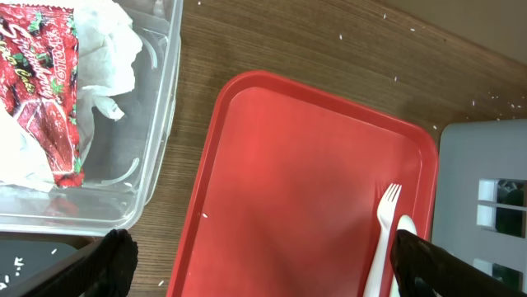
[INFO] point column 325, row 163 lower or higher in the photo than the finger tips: higher
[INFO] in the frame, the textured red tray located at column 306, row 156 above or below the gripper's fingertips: above
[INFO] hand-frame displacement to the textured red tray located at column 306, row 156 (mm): right: 50, down: 71, forward: 204
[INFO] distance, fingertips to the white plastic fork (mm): 294
